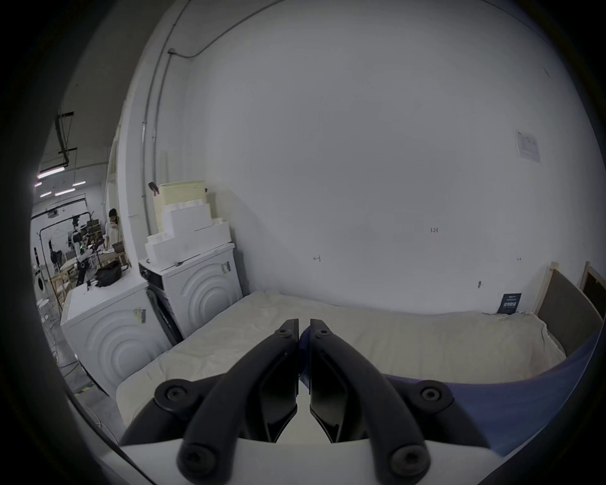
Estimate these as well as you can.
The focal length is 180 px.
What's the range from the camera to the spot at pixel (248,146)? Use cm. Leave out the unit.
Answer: 106.7
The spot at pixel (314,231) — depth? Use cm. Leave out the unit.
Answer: 101.7
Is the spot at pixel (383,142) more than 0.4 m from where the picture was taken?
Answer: yep
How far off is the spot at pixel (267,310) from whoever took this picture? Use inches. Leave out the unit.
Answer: 38.3
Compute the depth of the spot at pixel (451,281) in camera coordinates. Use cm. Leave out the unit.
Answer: 71.6
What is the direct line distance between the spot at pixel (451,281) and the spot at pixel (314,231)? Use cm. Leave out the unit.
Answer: 82.1
